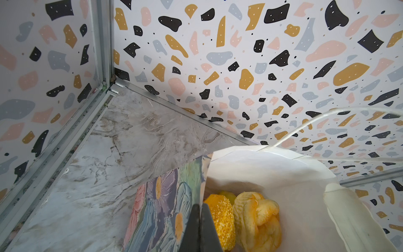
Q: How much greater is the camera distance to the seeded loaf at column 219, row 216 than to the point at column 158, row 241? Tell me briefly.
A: Depth difference is 5.5cm.
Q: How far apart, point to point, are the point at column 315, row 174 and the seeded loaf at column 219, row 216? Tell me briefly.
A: I'd say 14.6cm.
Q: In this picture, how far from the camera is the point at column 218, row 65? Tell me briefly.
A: The camera is 37.9cm from the point at column 218, row 65.
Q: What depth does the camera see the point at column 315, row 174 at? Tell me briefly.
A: About 19.8cm.
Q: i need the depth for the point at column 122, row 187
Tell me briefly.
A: Looks like 30.3cm.
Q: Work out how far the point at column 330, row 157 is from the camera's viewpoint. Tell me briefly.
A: Approximately 62.6cm.
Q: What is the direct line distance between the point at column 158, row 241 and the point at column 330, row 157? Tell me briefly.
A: Looks like 79.9cm.
